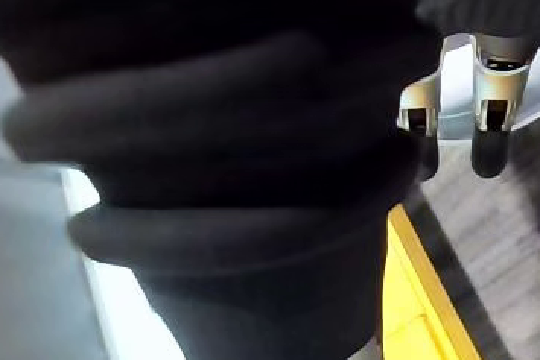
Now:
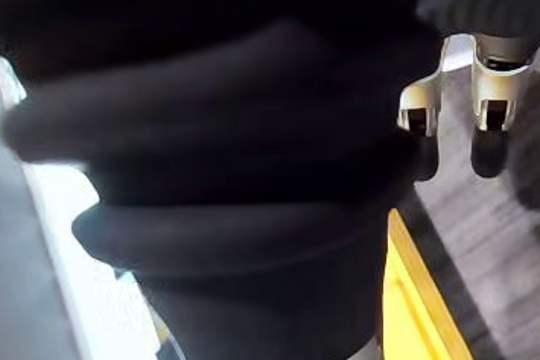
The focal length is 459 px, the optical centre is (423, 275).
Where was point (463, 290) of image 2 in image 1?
[486, 321]
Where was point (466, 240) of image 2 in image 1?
[489, 271]
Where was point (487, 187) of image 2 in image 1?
[509, 217]
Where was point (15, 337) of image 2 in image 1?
out of view
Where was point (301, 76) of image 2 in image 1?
on the gripper
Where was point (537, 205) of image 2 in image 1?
out of view
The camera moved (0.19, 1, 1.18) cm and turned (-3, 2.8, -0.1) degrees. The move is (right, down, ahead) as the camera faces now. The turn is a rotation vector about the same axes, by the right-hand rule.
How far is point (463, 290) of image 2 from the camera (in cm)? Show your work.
Match in image 1: (486, 321)
Lens distortion: small
With the camera's turn undone = (486, 321) rotated by (3, -2.8, 0.1) degrees = (463, 297)
Shift in y = 297 - 290 = 7 px, too small to triangulate
Depth by eye ≈ 69.8 cm
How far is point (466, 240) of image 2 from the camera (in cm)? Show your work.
Match in image 1: (489, 271)
Lens distortion: small
With the camera's turn undone = (489, 271) rotated by (3, -2.8, 0.1) degrees = (466, 247)
Shift in y = 247 - 240 = 7 px, too small to triangulate
Depth by eye ≈ 69.2 cm
